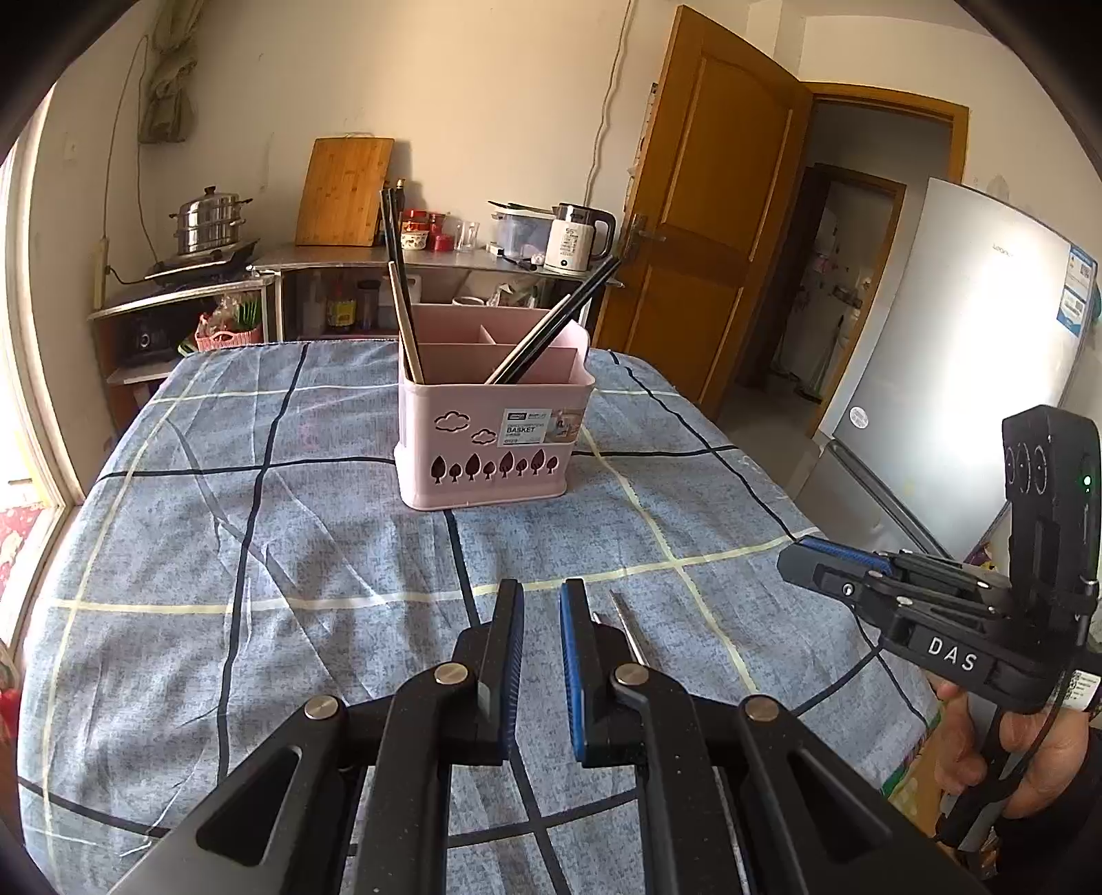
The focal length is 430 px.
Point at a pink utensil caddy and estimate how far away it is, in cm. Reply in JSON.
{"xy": [472, 443], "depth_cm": 31.4}
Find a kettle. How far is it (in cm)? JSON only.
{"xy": [576, 222], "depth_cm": 114.2}
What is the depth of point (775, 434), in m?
2.45
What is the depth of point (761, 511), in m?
0.41
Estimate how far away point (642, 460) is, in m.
0.45
